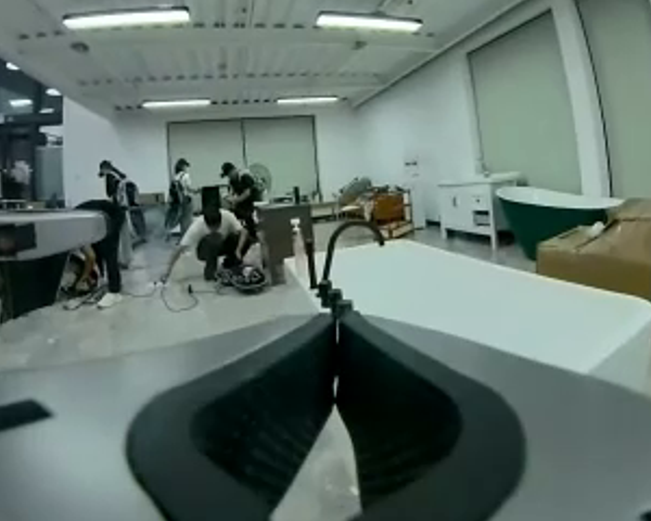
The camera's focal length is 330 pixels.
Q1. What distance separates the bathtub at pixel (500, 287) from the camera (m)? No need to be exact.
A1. 1.1 m

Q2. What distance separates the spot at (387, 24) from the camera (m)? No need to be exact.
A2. 2.7 m

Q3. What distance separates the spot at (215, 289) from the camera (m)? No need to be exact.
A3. 3.3 m

